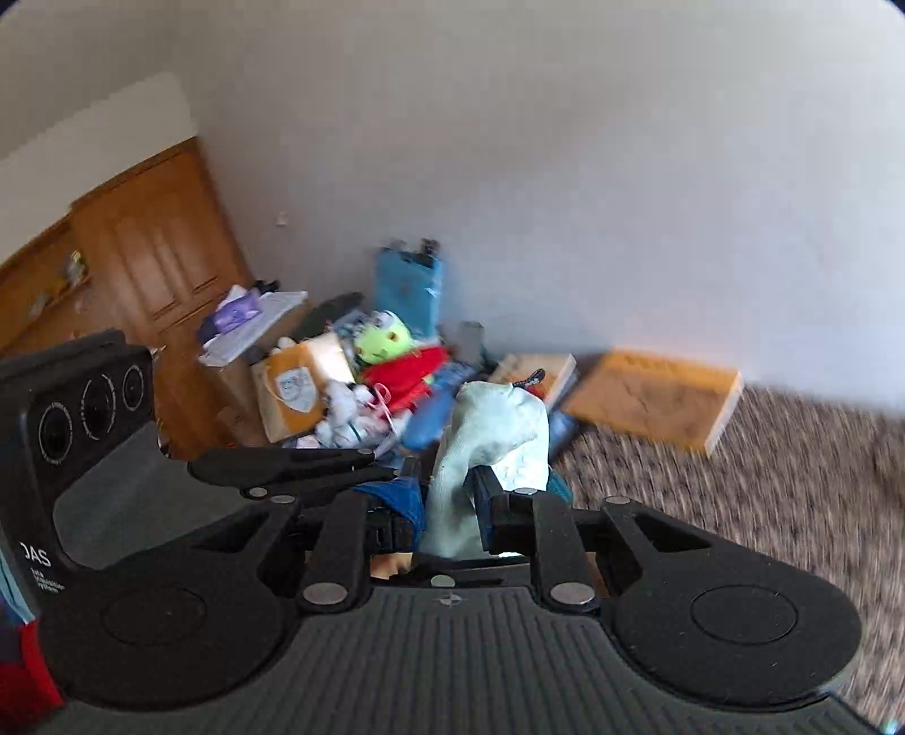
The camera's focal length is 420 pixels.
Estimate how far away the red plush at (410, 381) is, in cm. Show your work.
Physical size ≈ 9.9 cm
Edges: (401, 357), (417, 400)
Apparent size = √((417 − 401)² + (400 − 357)²) = 46 px
Depth = focal length × physical size / apparent size = 420 × 9.9 / 46 = 90.4 cm
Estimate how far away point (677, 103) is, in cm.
42.8
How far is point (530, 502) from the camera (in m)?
0.093
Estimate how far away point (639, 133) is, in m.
0.499
